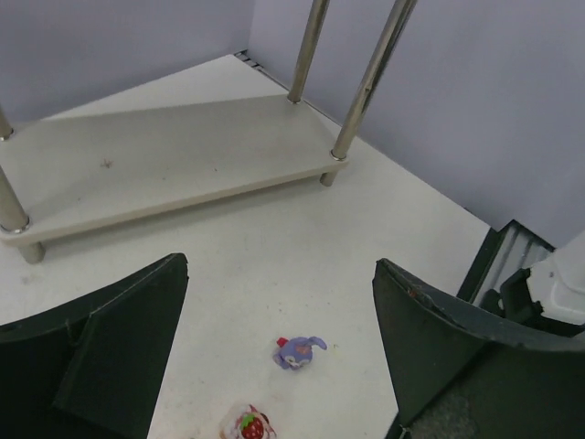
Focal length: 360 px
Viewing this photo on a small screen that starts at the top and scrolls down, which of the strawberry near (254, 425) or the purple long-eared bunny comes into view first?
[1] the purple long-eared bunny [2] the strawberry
[1]
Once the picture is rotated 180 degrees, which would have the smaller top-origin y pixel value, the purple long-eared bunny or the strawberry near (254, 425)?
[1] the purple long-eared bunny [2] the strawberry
[2]
